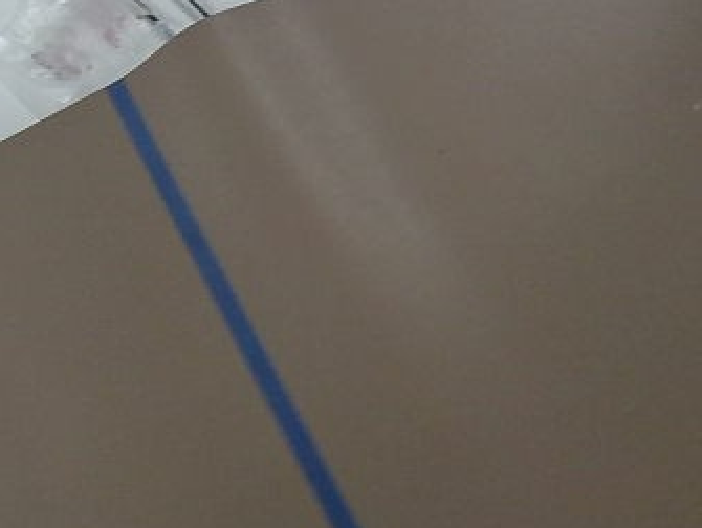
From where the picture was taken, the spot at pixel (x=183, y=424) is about 42.5 cm away.
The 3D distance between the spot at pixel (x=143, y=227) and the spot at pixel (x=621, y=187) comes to 21.7 cm.
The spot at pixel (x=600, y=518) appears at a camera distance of 39.7 cm.
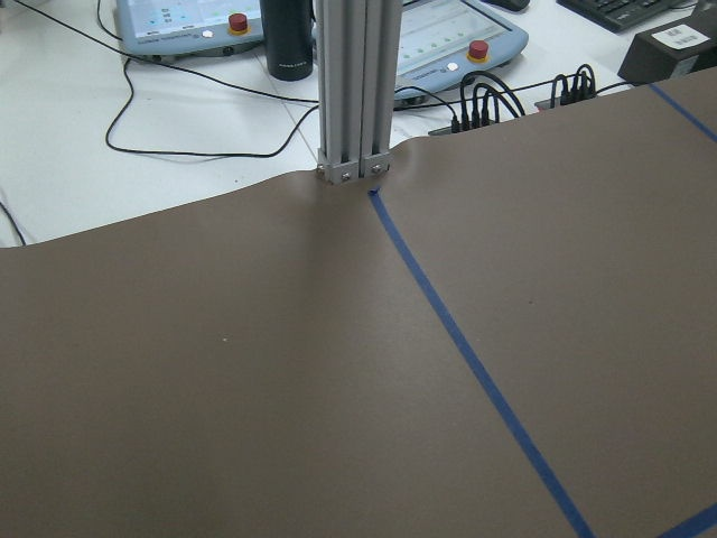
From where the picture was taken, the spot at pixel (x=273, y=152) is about 69.1 cm away.
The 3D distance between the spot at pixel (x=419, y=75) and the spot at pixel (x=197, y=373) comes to 54.7 cm.
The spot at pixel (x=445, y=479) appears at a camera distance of 35.1 cm.
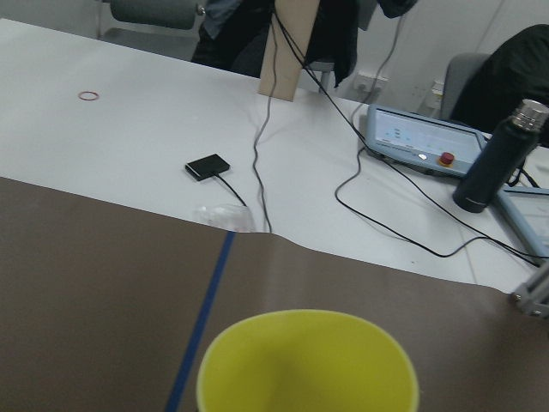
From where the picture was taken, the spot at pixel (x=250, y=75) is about 117.7 cm away.
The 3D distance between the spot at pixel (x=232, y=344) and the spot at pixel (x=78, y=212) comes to 37.7 cm.
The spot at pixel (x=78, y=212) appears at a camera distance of 47.5 cm.
